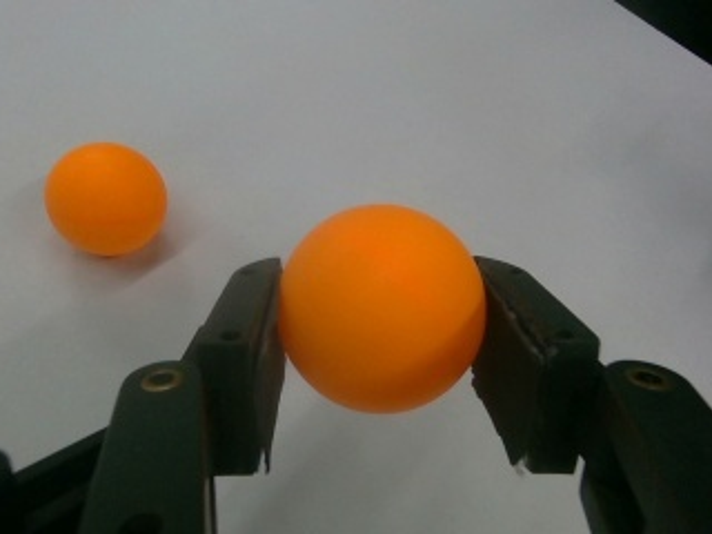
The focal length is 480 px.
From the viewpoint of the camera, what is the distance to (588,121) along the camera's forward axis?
321 mm

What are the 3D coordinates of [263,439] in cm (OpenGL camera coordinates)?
(-1.5, -2.7, -7.6)

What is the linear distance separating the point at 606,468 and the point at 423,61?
0.934 ft

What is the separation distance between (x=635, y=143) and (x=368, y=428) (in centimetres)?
27.0

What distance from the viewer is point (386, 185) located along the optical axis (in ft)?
0.786

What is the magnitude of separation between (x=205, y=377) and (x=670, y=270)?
0.275 m

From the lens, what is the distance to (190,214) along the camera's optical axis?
7.79 inches

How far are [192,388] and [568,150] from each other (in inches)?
11.47

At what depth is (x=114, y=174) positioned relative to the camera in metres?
0.155

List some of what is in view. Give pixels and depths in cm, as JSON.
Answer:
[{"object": "orange ball", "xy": [381, 305], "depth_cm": 7.4}]

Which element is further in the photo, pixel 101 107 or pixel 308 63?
pixel 308 63

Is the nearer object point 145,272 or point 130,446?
point 130,446

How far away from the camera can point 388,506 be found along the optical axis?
0.532 feet

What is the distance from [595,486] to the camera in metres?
0.069

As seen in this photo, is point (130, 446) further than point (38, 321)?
No

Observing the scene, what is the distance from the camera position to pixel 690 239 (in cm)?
28.6

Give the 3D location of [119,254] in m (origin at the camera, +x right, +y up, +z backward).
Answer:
(-0.086, 0.004, -0.169)

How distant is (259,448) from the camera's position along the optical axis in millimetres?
74
